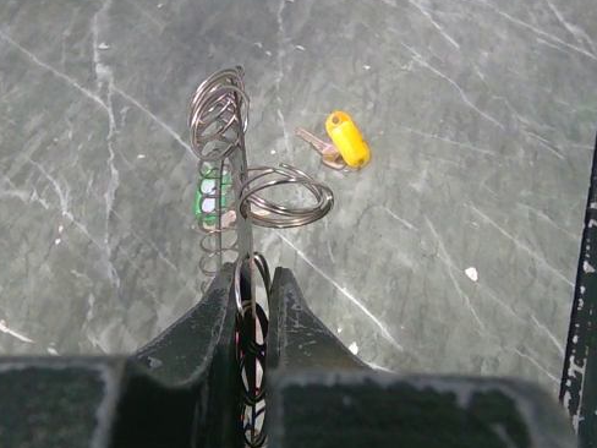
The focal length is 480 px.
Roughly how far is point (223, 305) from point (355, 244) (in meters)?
0.259

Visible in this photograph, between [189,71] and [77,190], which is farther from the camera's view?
[189,71]

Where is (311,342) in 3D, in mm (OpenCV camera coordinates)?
(2, 22, 89)

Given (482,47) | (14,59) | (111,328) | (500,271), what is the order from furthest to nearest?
(482,47) → (14,59) → (500,271) → (111,328)

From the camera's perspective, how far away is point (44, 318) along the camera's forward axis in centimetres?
31.7

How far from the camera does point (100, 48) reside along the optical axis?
445 millimetres

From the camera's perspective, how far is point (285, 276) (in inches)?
5.31

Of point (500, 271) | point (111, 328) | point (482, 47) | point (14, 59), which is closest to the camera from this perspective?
point (111, 328)

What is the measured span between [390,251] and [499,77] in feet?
0.727

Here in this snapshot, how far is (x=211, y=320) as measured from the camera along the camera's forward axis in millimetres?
99

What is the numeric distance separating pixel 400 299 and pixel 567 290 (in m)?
0.123

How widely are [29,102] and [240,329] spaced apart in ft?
1.302

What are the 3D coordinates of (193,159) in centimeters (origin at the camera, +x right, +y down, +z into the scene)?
(-8.6, -5.2, 38.9)

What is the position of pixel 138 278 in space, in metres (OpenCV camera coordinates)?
(-0.113, 0.039, 0.336)

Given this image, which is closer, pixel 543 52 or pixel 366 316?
pixel 366 316

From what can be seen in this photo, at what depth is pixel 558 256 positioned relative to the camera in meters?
0.364

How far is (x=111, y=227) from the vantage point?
354mm

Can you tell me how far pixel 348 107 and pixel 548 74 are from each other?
0.202 metres

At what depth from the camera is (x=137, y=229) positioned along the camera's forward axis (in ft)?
1.162

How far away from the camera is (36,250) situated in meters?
0.341

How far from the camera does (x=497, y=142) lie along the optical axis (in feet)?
1.364

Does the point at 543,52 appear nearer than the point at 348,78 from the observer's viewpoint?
No

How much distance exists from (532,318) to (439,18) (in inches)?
12.49
